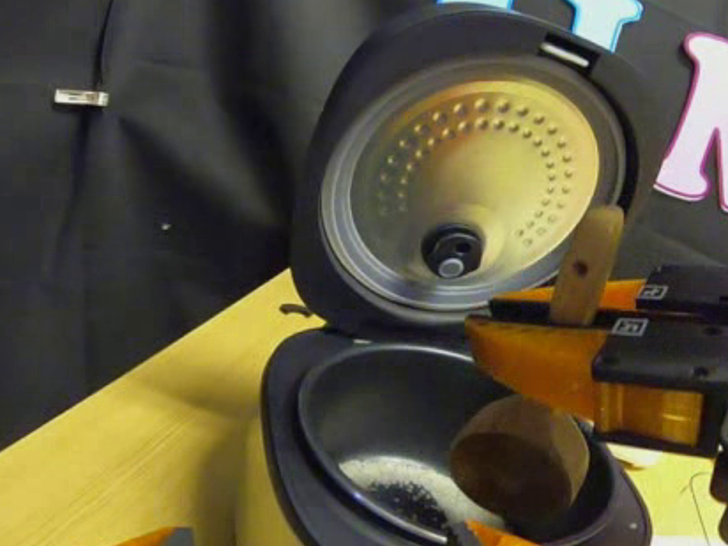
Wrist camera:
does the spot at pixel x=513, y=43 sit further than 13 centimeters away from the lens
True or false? True.
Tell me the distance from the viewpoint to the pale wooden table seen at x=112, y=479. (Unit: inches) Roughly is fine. The pale wooden table seen at x=112, y=479 has a depth from the camera of 15 inches.
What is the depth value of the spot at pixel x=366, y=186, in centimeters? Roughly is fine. Seen from the camera, the spot at pixel x=366, y=186 lies at a depth of 35 centimeters.
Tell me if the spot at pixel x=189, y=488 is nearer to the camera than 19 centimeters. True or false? False.
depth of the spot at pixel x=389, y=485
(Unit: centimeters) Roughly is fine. The spot at pixel x=389, y=485 lies at roughly 39 centimeters from the camera.
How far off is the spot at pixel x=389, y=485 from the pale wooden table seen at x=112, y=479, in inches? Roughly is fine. The segment joining the pale wooden table seen at x=112, y=479 and the spot at pixel x=389, y=485 has a length of 8 inches.
